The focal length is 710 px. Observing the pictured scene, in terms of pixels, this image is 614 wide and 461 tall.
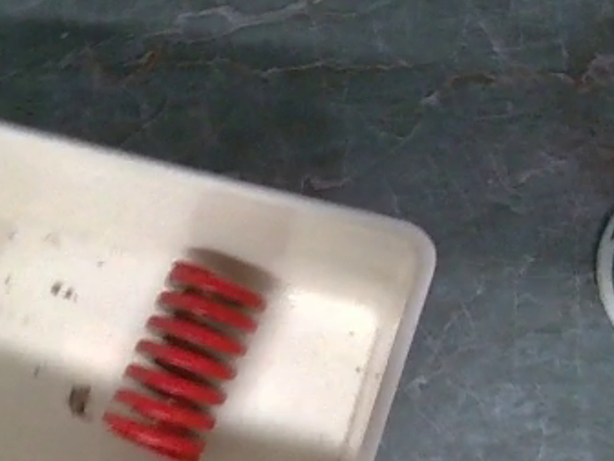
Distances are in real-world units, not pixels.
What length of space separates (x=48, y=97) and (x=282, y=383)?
127mm

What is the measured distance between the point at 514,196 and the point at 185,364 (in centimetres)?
11.4

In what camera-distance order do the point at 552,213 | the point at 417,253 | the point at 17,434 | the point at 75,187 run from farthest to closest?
the point at 552,213
the point at 17,434
the point at 75,187
the point at 417,253

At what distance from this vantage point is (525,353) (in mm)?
221

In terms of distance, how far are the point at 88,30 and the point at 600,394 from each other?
0.203m

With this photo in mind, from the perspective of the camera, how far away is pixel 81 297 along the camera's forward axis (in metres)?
0.221

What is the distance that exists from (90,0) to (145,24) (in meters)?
0.023

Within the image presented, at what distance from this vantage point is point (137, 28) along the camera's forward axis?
24.9 cm

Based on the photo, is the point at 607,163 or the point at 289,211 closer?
the point at 289,211

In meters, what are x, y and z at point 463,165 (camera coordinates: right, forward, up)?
(0.048, 0.236, 0.020)

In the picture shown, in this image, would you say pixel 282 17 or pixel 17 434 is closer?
pixel 17 434

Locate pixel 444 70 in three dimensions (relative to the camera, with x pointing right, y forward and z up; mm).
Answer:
(43, 244, 51)

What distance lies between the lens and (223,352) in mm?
206

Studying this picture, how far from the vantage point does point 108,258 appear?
0.224 metres

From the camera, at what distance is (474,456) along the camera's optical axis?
0.214 m

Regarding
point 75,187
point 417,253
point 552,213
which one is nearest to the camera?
point 417,253

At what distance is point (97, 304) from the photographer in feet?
0.724

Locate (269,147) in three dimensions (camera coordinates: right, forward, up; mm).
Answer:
(-13, 238, 27)

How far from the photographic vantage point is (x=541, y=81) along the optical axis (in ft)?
0.796

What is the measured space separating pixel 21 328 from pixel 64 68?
0.302 feet

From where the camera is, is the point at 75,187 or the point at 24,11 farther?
the point at 24,11

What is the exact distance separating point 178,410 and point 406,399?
7.0 centimetres

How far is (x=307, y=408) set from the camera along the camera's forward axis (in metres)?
0.212
